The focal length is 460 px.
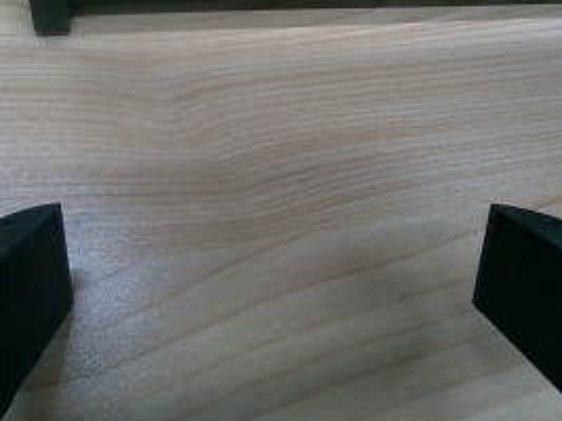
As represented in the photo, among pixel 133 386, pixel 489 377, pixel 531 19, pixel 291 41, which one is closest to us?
pixel 133 386

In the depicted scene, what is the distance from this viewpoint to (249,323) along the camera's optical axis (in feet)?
0.456

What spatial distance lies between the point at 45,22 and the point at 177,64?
0.052m

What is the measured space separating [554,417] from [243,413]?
0.097 metres

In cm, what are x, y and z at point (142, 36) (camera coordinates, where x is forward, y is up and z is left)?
(17.8, 7.1, 5.7)

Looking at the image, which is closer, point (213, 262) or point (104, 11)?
point (213, 262)

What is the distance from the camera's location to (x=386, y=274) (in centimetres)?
15.9

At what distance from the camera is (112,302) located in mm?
130

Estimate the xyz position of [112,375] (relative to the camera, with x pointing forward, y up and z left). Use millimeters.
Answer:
(122, -45, 46)

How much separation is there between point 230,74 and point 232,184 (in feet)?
0.168

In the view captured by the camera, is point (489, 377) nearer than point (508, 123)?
Yes

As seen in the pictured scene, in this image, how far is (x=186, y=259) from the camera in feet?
0.468

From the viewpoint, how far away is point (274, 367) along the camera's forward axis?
135 millimetres

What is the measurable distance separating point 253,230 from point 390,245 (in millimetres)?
49

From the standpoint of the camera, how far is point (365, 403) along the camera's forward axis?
0.450 ft

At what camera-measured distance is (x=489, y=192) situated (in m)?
0.185

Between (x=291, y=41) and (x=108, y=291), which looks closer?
(x=108, y=291)

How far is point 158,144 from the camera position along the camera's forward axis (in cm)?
15.9

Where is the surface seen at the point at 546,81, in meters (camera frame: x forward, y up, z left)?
(0.226, 0.061, -0.123)

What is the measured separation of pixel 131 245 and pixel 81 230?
0.016 meters

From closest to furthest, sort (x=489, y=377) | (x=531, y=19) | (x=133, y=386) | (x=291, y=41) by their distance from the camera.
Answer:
(x=133, y=386)
(x=489, y=377)
(x=291, y=41)
(x=531, y=19)

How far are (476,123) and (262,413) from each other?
5.78 inches

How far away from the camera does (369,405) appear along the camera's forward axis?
137 millimetres
